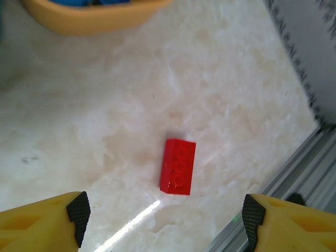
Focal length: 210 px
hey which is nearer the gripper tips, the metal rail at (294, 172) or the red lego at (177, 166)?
The red lego.
